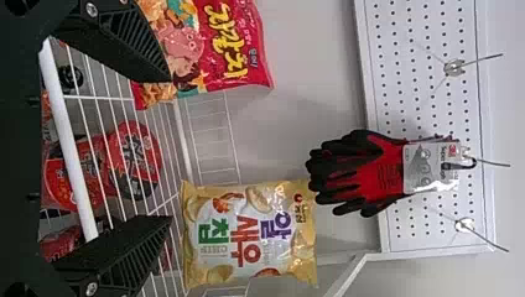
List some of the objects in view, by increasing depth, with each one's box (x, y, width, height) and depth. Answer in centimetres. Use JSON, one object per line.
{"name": "red black work glove", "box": [306, 130, 103, 87], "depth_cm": 40.5}
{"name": "red snack bag", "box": [132, 0, 140, 109], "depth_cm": 40.6}
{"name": "red snack bag", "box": [41, 136, 67, 76], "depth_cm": 42.0}
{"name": "metal pegboard hook", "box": [443, 53, 60, 24], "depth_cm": 43.7}
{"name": "white pegboard", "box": [355, 0, 139, 256], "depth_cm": 44.2}
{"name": "red snack bag", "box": [40, 225, 43, 37], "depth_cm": 44.9}
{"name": "yellow chip bag", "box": [182, 181, 135, 109], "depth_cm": 45.0}
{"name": "red snack bag", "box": [104, 121, 58, 79], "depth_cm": 46.6}
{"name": "metal pegboard hook", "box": [454, 218, 56, 34], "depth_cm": 47.5}
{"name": "white wire shelf", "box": [38, 40, 202, 257], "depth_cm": 52.3}

